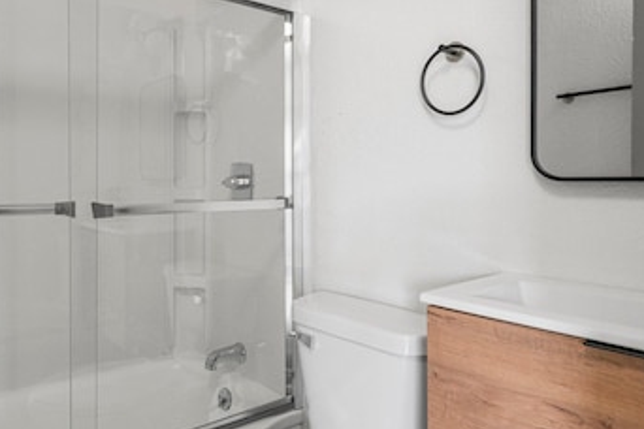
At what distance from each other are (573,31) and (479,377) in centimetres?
80

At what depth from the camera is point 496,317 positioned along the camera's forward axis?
1041 mm

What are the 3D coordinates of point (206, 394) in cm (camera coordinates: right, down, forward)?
(-43, 64, 178)

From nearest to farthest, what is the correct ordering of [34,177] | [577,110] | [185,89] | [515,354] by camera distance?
[515,354] < [577,110] < [34,177] < [185,89]

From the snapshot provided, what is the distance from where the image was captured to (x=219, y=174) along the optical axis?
5.99 ft

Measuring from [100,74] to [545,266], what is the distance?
4.65 feet

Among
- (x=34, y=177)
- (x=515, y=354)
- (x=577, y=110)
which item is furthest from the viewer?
(x=34, y=177)

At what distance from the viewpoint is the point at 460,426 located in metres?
1.12

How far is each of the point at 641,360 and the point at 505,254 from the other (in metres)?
0.50

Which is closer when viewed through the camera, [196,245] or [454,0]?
[454,0]

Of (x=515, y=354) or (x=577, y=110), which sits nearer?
(x=515, y=354)

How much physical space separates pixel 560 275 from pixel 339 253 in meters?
0.73

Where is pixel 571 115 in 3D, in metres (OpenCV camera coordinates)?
(0.56, -0.23, 1.24)

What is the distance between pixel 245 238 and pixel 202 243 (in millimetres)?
167

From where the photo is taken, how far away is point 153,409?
163cm

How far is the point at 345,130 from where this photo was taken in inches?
69.1

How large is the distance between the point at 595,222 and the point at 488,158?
289mm

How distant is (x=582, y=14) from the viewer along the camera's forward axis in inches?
47.3

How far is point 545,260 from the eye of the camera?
130 centimetres

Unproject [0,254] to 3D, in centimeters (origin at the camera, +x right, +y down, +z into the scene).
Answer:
(-115, 15, 163)

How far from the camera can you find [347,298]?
1.70 m

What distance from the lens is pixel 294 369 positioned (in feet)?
6.19

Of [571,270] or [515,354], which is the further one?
[571,270]
